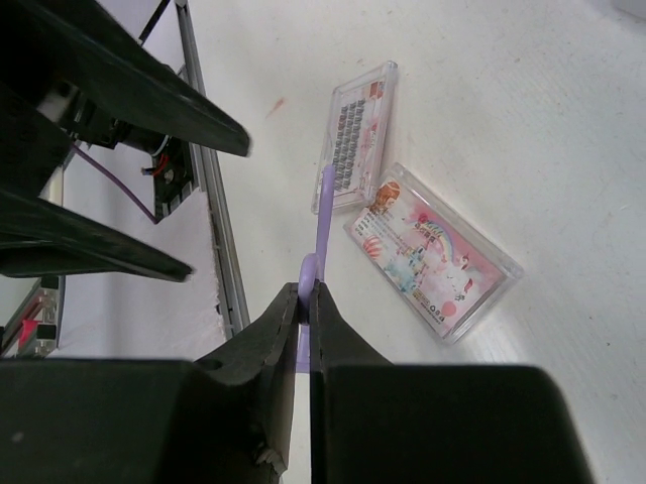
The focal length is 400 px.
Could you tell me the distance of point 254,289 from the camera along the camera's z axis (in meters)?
0.38

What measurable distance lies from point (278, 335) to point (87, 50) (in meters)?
0.10

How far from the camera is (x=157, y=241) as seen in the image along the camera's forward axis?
535 mm

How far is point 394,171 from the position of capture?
0.28 metres

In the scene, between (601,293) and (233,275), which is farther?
(233,275)

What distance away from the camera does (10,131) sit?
14.1 centimetres

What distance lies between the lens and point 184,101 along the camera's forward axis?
12.6 cm

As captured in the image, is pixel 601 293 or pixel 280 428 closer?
pixel 280 428

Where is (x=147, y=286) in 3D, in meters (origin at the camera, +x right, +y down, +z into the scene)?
(-0.234, 0.052, 0.526)

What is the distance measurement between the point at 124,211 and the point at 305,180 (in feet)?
1.38

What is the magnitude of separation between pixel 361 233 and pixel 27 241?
0.20m

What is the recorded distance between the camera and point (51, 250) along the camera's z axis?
14.0cm

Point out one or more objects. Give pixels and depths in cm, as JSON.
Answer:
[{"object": "pink-printed packet", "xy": [434, 262], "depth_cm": 24.3}, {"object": "grid-patterned packet", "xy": [355, 135], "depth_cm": 32.1}]

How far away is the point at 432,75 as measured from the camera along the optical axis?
0.29 meters

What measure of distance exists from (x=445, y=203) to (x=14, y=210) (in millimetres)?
220

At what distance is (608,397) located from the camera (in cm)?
18.5

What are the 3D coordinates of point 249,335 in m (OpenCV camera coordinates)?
(-0.017, 0.021, 0.093)

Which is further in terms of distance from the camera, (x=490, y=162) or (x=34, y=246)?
(x=490, y=162)
